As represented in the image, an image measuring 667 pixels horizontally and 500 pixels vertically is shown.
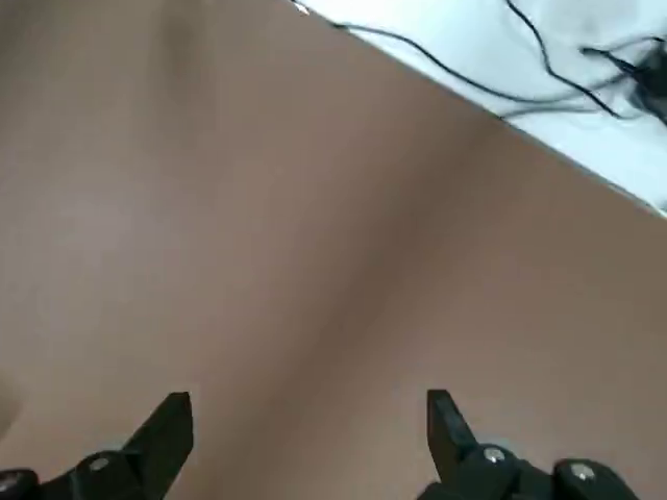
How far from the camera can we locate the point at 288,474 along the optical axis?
0.476 m

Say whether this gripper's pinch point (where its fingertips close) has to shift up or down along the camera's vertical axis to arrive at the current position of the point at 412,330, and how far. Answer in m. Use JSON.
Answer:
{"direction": "down", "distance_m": 0.039}

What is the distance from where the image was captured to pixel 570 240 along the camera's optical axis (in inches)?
18.63

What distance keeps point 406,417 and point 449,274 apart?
0.175 m

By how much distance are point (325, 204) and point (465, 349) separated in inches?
9.46

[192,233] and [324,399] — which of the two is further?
[192,233]

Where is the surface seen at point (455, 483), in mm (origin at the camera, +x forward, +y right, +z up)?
(82, 25, -48)

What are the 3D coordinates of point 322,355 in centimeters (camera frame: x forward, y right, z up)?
(48.5, -1.5, -12.5)

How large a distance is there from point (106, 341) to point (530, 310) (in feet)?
1.712

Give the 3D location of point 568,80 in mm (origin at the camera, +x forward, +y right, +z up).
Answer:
(491, 287, 210)

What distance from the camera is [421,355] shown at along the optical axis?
1.561ft

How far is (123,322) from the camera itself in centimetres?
50.8

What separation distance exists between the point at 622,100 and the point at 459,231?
254 millimetres

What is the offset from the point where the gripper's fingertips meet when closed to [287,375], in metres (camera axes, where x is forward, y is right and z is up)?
(0.331, -0.049, -0.095)

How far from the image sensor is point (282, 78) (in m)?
0.519

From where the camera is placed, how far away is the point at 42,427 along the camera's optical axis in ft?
1.657

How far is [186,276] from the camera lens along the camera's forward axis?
50.7 cm

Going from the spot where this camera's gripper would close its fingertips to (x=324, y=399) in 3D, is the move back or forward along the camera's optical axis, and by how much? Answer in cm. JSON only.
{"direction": "forward", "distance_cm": 32.5}

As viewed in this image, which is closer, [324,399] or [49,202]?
[324,399]

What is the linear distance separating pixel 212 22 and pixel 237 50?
55 mm

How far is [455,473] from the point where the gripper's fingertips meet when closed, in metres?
0.073

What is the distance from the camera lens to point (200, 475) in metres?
0.484

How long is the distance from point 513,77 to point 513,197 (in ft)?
0.497

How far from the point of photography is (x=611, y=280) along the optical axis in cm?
46.5

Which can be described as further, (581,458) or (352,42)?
(352,42)
